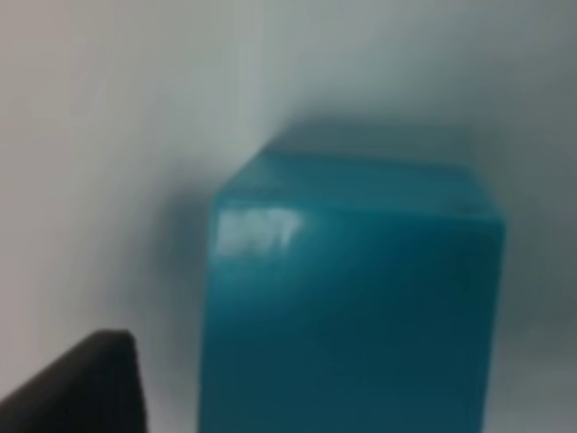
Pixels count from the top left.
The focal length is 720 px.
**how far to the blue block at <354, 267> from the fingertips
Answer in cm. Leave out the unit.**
2.9

